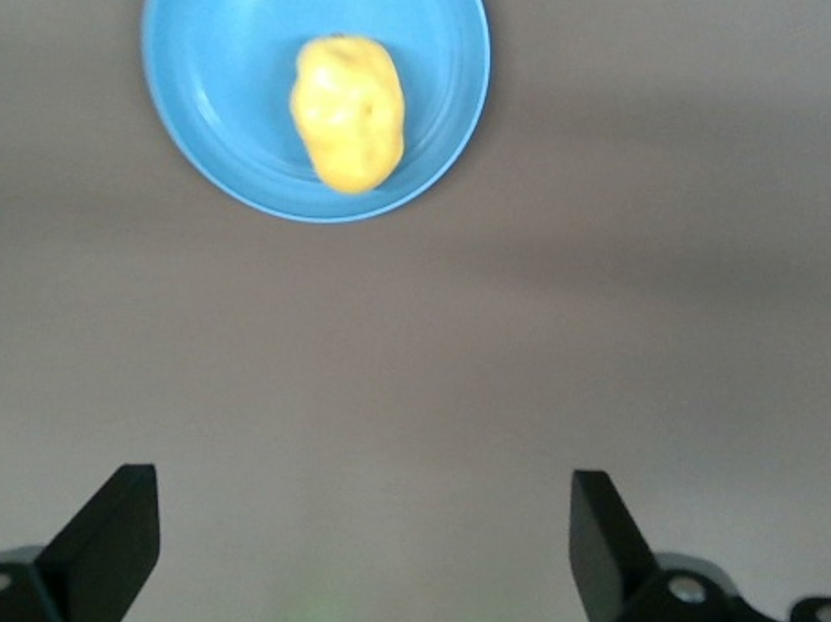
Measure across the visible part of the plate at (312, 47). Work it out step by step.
True size ≈ 20.0 cm
Endpoints: (144, 47), (488, 47)
Size in the image = 488 − 144 = 344 px
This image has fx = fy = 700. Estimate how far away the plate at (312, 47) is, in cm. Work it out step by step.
Depth = focal length × true size / size in the image = 700 × 20.0 / 344 = 40.7 cm
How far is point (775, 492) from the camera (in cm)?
54.8
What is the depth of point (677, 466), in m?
0.54
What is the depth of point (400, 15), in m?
0.41
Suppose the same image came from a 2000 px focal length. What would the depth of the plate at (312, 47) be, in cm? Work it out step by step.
Depth = focal length × true size / size in the image = 2000 × 20.0 / 344 = 116.3 cm
